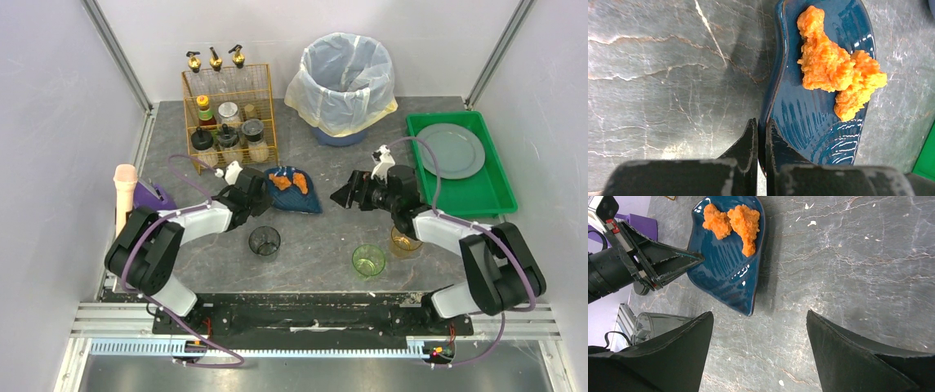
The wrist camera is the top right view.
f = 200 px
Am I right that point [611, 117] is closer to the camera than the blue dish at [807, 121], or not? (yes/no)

yes

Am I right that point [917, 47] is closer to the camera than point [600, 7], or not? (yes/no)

no

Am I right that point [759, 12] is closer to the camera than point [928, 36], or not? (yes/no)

yes

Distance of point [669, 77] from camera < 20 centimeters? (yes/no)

yes

